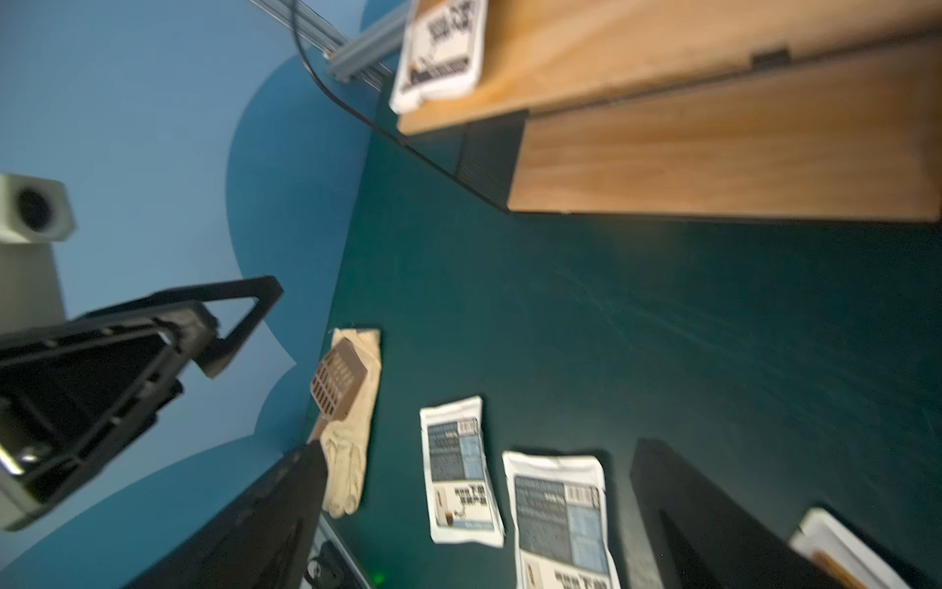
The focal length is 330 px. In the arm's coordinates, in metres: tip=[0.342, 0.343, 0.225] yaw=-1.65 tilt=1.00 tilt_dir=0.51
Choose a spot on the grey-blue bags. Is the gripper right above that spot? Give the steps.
Grey-blue bags: pixel (558, 516)
Going straight down, the gripper lands at: (657, 428)
Error right in the picture ≈ -0.084 m
Error up in the picture ≈ -0.068 m
Picture right, in the arm's axes = (cos(yaw), sin(yaw)) = (cos(-1.65), sin(-1.65)) = (-0.079, -0.997)
Picture up, in the arm's axes = (-sin(yaw), cos(yaw)) = (0.997, -0.079)
Move = error right * picture right + error up * picture up = -0.084 * (-0.079, -0.997) + (-0.068) * (0.997, -0.079) = (-0.061, 0.089) m
Goal = tip + move = (0.342, 0.343) + (-0.061, 0.089) = (0.281, 0.432) m
Length of the move = sqrt((-0.061)^2 + 0.089^2) = 0.108 m
Lined up (within 0.02 m)? 0.108 >= 0.02, so no
